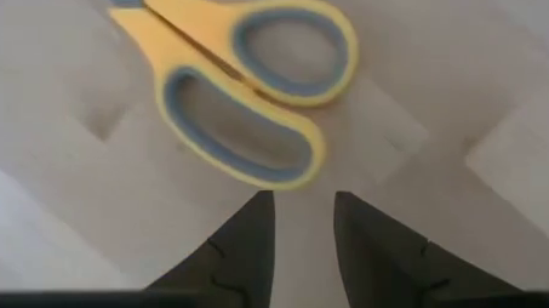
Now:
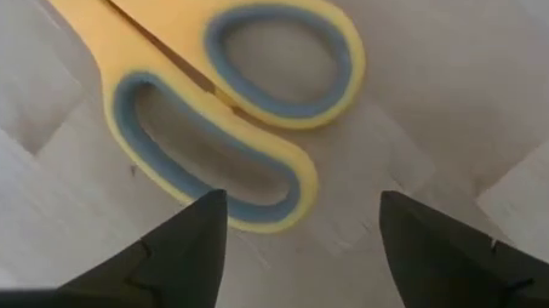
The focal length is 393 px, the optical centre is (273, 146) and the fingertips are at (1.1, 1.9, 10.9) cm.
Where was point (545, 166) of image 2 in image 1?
[521, 126]
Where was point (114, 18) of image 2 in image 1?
[163, 28]
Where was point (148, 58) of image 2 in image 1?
[189, 57]
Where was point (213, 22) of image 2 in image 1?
[238, 25]
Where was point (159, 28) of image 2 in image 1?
[196, 33]
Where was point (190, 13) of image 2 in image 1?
[220, 20]
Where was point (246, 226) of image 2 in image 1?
[269, 184]
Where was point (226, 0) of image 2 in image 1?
[248, 8]
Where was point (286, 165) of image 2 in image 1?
[300, 135]
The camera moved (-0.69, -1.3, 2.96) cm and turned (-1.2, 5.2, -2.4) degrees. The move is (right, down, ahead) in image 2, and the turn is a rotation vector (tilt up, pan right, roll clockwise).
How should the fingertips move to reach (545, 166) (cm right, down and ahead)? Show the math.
Match in image 1: (521, 126)
Lens distortion: small
Corrected for the turn = (521, 126) rotated by (1.2, -5.2, 2.4) degrees = (475, 128)
Disparity in x = 475 - 545 = -70 px
Pixels from centre = 475 - 273 = 202 px
Depth = (focal length * move right - pixels from centre * move ahead) / disparity = (393 * (-0.69) - 202 * 2.96) / (-70) = (-271.17 - 597.92) / (-70) = -869.09 / (-70) = 12.4 cm
Right of the camera = (x - centre x) * depth / focal length = (545 - 273) * 12.4 / 393 = 8.6 cm
Down from the camera = (y - centre y) * depth / focal length = (166 - 146) * 12.4 / 393 = 0.6 cm
Offset = (right, down, depth) - fingertips = (8.6, 0.6, 12.4) - (1.1, 1.9, 10.9) = (7.5, -1.3, 1.5) cm
Between the fingers? no
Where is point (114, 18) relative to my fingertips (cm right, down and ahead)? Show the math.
Match in image 1: (163, 28)
Lens distortion: small
Corrected for the turn = (163, 28) rotated by (1.2, -5.2, 2.4) degrees = (128, 10)
Disparity in x = 128 - 114 = 14 px
Pixels from centre = 128 - 273 = -145 px
Depth = (focal length * move right - pixels from centre * move ahead) / disparity = (393 * (-0.69) - (-145) * 2.96) / 14 = (-271.17 - (-429.2)) / 14 = 158.03 / 14 = 11.3 cm
Right of the camera = (x - centre x) * depth / focal length = (114 - 273) * 11.3 / 393 = -4.6 cm
Down from the camera = (y - centre y) * depth / focal length = (18 - 146) * 11.3 / 393 = -3.7 cm
Offset = (right, down, depth) - fingertips = (-4.6, -3.7, 11.3) - (1.1, 1.9, 10.9) = (-5.7, -5.6, 0.4) cm
Between the fingers? no
